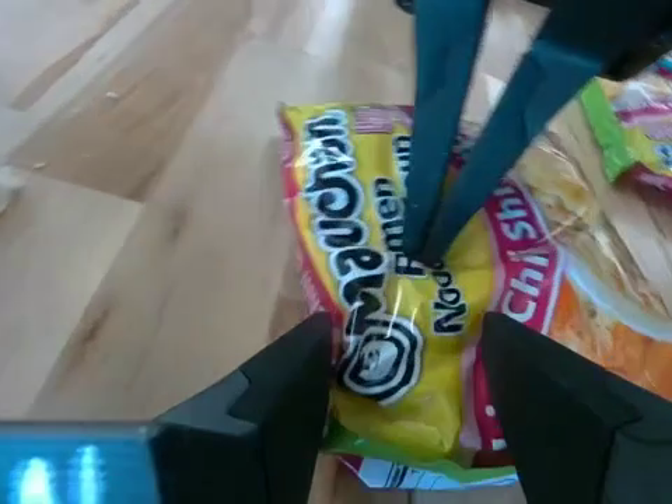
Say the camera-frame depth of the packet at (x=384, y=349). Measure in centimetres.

10.0 centimetres, roughly.

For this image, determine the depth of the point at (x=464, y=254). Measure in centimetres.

Depth: 11.5 centimetres.

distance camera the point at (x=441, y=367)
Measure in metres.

0.100 metres.

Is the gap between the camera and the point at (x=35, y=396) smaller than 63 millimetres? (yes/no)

No

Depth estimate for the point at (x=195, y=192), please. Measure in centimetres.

About 14.6 centimetres from the camera.

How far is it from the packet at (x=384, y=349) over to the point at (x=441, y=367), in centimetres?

Around 1.4 centimetres.

